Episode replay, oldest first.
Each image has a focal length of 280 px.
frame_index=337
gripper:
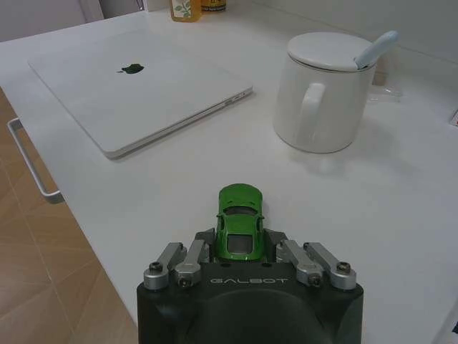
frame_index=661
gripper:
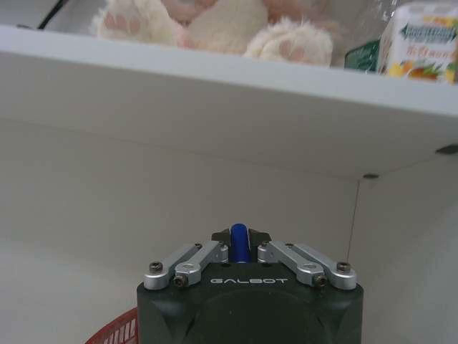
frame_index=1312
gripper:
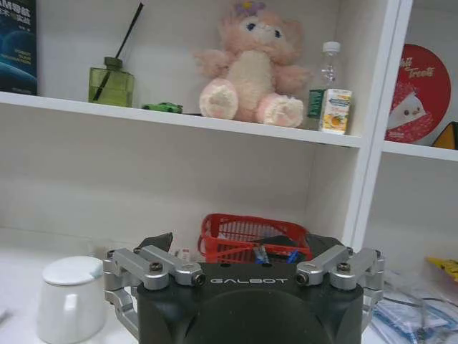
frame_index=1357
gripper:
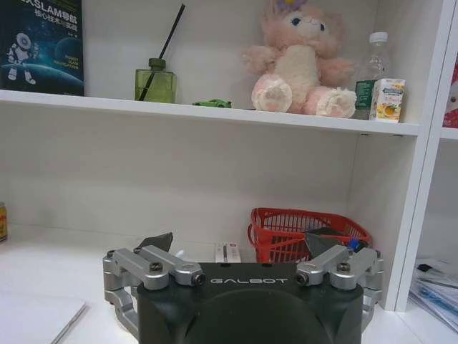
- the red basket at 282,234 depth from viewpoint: 56 centimetres
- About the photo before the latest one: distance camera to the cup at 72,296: 38 centimetres
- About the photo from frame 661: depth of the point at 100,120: 32 centimetres
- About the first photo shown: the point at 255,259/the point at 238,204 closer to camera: the point at 255,259
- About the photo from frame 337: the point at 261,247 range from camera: 20 centimetres
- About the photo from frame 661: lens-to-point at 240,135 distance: 26 centimetres
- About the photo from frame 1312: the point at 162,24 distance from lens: 67 centimetres
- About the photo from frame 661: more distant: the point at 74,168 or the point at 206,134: the point at 74,168
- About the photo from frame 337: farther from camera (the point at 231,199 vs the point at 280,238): the point at 231,199
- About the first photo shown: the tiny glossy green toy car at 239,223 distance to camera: 20 centimetres
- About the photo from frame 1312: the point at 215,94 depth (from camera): 48 centimetres
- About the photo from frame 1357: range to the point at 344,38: 67 centimetres
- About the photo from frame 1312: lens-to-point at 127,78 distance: 65 centimetres
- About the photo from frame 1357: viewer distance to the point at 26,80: 58 centimetres
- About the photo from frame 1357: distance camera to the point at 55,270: 57 centimetres
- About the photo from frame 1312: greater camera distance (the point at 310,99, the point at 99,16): the point at 99,16
